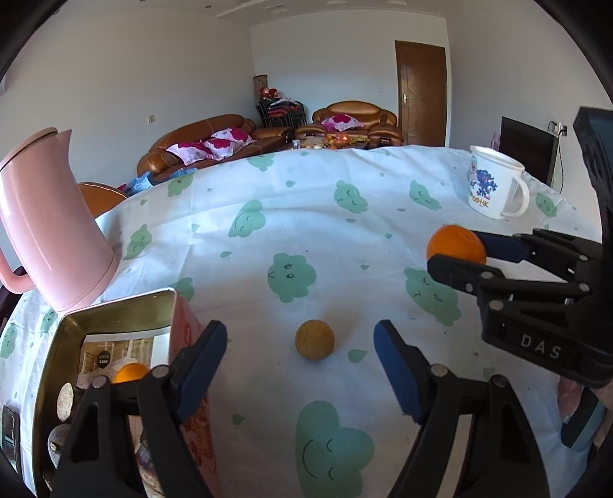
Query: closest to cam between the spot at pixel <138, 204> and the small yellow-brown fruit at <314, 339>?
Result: the small yellow-brown fruit at <314, 339>
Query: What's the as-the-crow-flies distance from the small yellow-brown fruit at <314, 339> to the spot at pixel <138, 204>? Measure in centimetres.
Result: 34.1 centimetres
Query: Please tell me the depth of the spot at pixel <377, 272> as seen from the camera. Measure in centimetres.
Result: 20.7 centimetres
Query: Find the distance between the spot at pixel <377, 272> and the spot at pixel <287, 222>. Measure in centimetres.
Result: 13.1 centimetres
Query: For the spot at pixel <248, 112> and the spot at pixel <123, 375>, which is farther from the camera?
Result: the spot at pixel <248, 112>
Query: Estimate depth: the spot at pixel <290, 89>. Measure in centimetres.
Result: 339.6 centimetres
